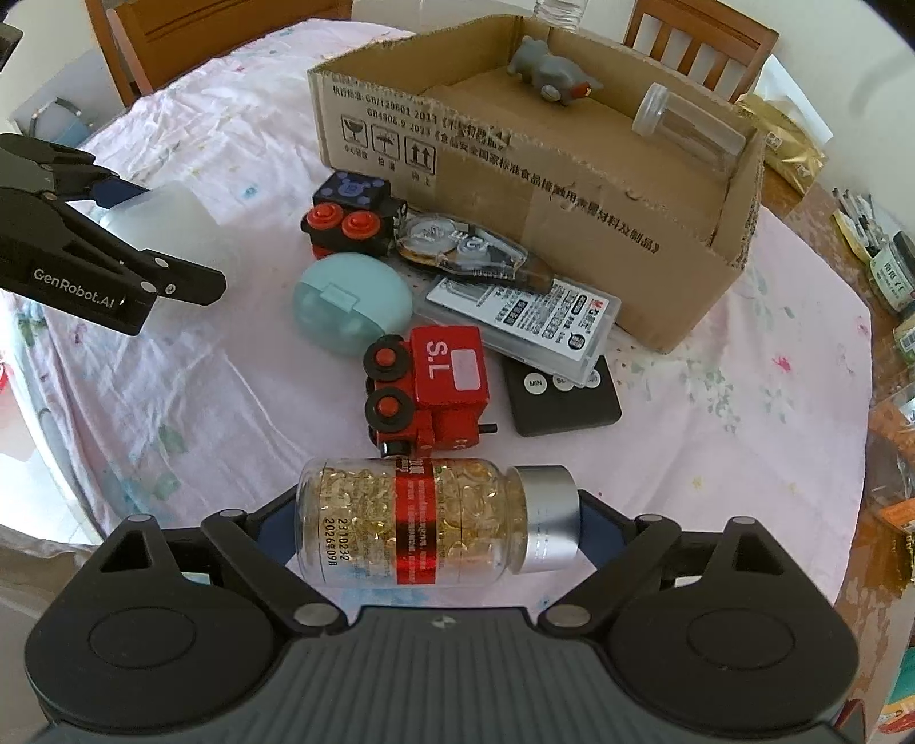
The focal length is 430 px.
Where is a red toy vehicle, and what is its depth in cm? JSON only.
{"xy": [427, 388], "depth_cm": 16.5}
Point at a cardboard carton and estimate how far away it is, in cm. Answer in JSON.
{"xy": [624, 213], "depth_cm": 15.6}
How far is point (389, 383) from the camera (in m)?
0.167
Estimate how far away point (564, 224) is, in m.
0.180
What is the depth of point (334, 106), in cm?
19.9
